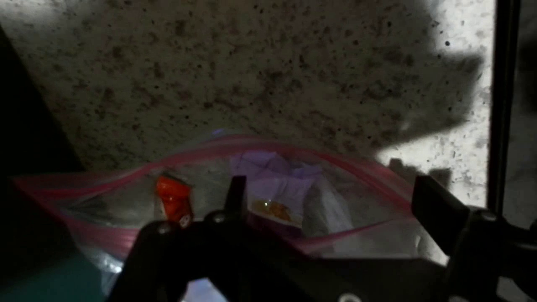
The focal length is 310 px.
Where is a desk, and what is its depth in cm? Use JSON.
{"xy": [259, 76], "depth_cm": 18.4}
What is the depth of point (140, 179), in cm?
23.1
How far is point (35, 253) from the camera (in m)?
0.192
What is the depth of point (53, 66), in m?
0.200
